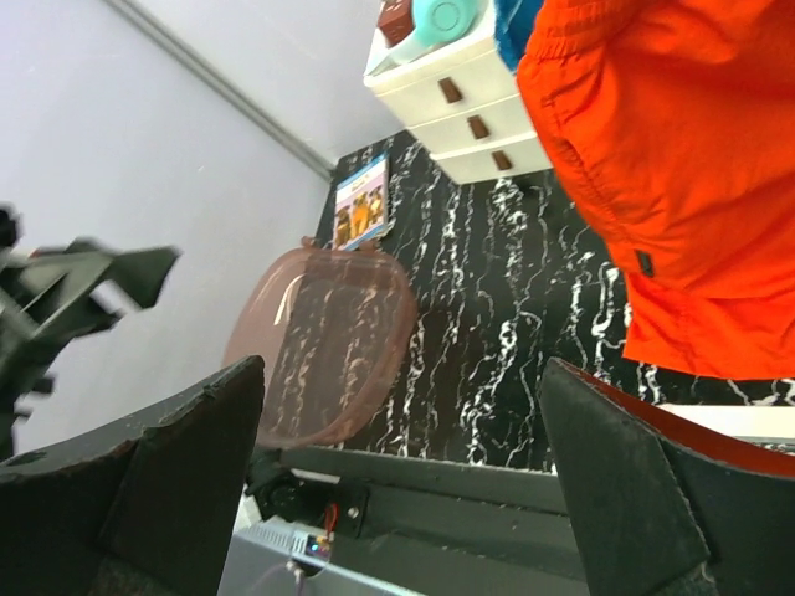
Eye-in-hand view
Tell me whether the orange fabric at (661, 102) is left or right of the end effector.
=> Right
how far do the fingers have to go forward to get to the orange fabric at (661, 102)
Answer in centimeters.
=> Approximately 27.1 cm
